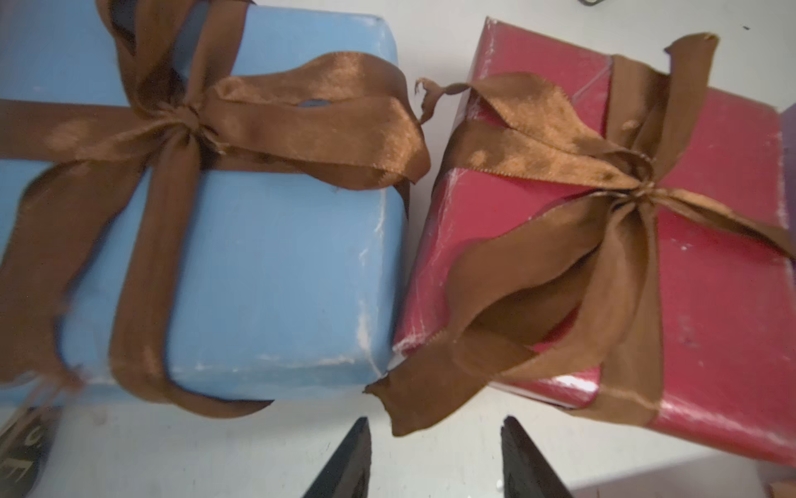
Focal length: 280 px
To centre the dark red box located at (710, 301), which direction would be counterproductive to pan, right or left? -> left
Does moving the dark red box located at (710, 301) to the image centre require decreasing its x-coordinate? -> yes
